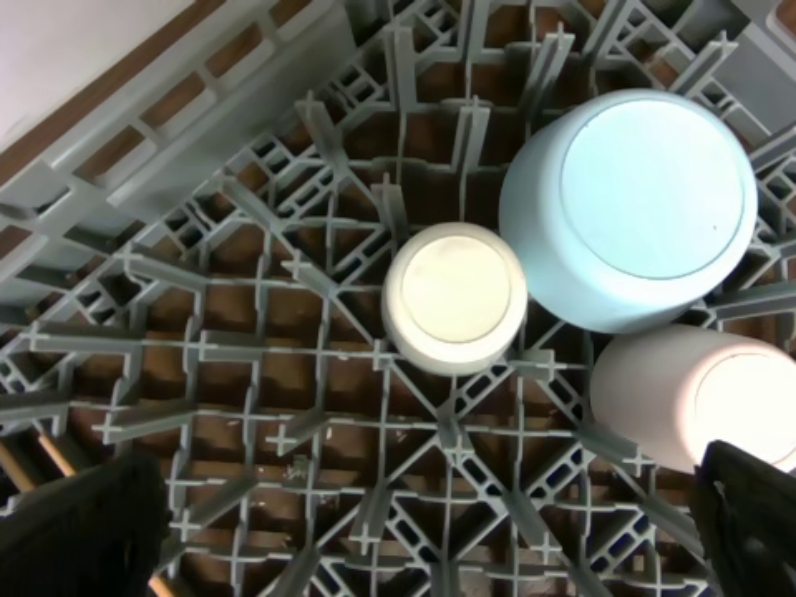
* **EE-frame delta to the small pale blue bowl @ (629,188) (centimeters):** right: 9, up: 2, forward: 16
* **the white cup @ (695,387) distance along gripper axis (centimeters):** 11
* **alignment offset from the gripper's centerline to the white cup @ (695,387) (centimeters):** right: 11, down: 5
